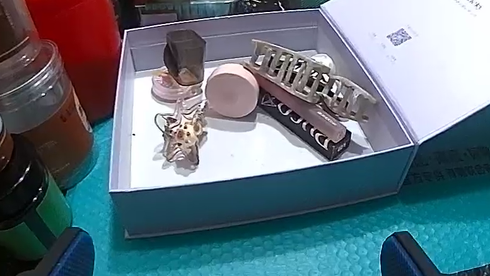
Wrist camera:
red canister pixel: (x=71, y=18)
